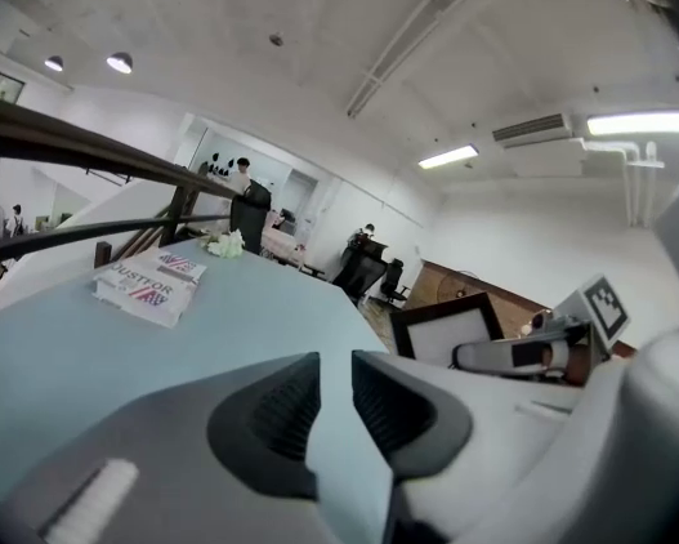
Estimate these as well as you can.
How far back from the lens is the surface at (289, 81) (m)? Approx. 2.551 metres.
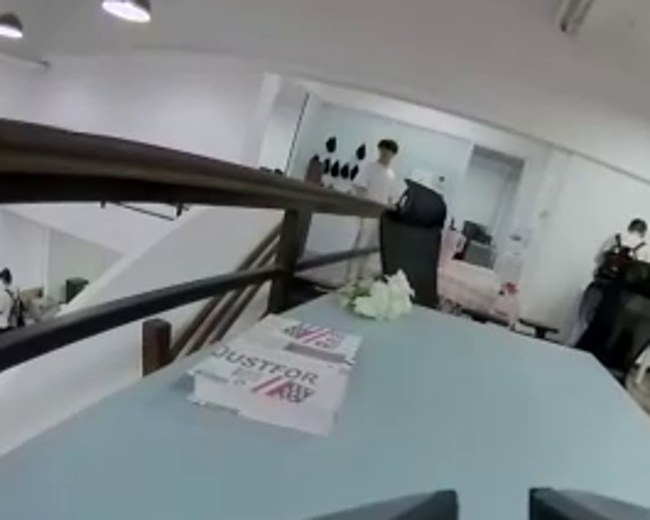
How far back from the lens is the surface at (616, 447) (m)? Approx. 0.385 metres.
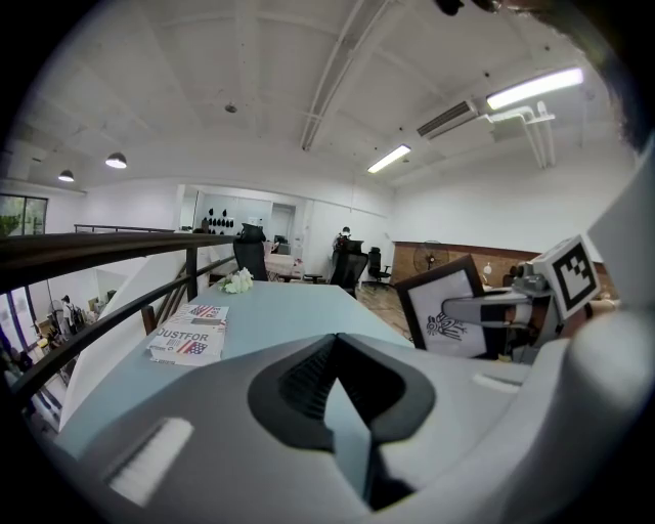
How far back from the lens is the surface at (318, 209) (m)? Approx. 3.656 metres.
